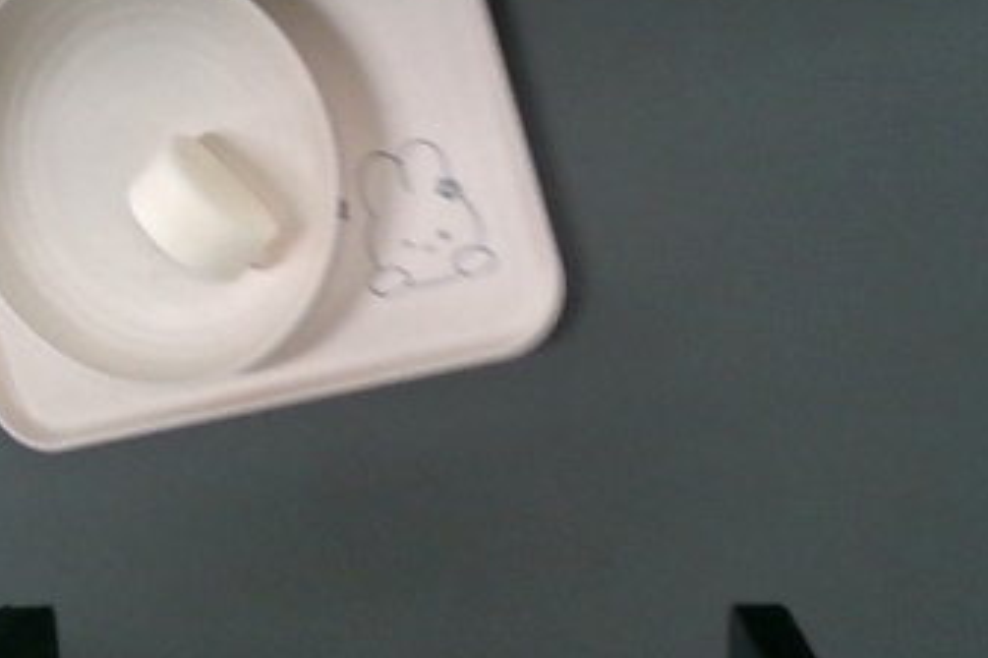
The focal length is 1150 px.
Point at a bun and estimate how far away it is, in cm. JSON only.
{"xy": [204, 205], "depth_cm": 48.8}
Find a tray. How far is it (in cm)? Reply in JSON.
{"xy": [470, 122], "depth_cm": 47.6}
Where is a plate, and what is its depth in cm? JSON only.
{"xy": [57, 196], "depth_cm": 53.8}
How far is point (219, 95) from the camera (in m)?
0.505
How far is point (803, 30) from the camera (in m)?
0.435
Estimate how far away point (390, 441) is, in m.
0.520
